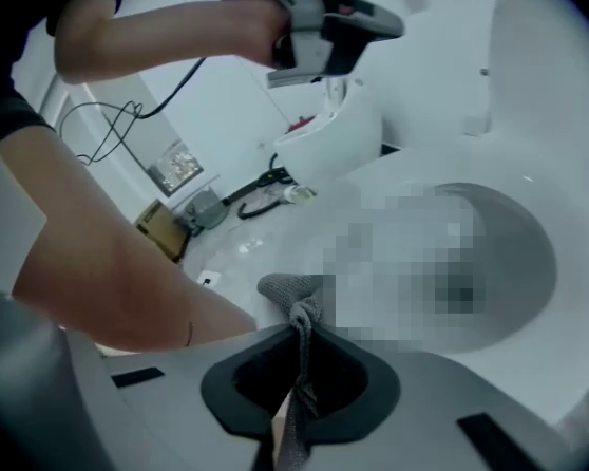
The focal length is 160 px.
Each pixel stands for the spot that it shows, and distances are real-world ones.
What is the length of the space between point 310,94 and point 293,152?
882mm

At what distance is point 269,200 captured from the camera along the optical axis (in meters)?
1.401

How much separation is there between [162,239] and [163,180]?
0.898 metres

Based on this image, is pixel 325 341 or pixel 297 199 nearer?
pixel 325 341

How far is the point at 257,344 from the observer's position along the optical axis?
73 mm

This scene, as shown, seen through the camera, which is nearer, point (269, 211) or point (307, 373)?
point (307, 373)

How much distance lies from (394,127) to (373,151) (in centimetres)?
34.7

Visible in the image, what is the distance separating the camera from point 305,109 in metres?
1.274

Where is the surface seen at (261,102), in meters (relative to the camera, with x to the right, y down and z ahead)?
(-0.319, -1.215, 1.243)

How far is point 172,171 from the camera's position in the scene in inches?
64.22

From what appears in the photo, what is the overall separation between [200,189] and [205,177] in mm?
159

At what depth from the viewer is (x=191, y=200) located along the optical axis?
61.90 inches

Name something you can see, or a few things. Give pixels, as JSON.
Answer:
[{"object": "toilet seat", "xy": [565, 332]}, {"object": "grey cloth", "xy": [290, 290]}]

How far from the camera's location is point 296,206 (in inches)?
45.16

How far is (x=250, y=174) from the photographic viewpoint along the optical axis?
1644mm

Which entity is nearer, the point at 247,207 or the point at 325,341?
the point at 325,341

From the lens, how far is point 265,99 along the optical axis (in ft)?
4.027

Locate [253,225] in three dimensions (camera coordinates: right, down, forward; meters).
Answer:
(-0.313, -0.078, 1.226)
